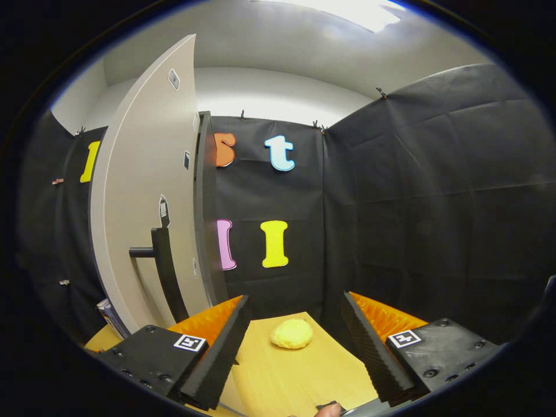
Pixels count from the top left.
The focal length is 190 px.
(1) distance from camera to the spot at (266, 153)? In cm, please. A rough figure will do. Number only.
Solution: 31
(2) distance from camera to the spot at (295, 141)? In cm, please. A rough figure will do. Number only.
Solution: 34
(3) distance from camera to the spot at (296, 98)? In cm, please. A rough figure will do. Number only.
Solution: 40
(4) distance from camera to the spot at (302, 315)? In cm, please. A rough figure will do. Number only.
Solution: 22
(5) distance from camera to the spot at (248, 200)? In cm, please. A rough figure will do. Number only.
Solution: 29
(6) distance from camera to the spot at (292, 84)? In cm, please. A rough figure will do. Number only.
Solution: 41
